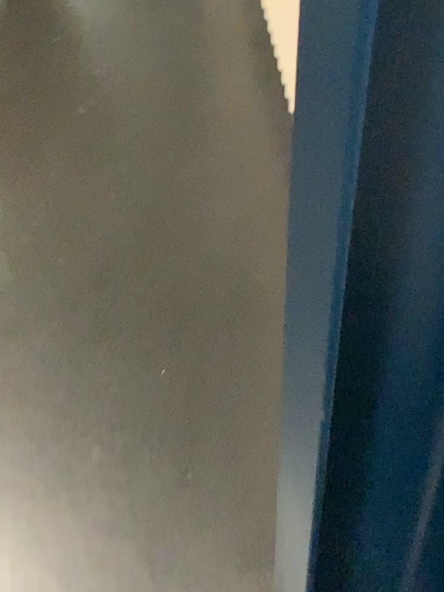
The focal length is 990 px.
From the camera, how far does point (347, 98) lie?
0.60m

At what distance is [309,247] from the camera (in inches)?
27.6

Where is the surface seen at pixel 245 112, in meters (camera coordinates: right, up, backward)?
(0.05, 0.39, -2.09)

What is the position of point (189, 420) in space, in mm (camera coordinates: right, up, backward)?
(-52, -196, -1568)

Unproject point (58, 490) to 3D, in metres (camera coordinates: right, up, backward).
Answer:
(-0.25, -0.29, -1.48)

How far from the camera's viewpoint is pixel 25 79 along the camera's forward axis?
2.18 m

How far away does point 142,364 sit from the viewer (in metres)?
1.64

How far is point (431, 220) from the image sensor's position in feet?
2.31

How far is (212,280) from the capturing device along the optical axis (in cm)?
176

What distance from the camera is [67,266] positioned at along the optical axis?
179 cm

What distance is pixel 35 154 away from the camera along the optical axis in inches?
78.9

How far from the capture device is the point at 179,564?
4.58 ft
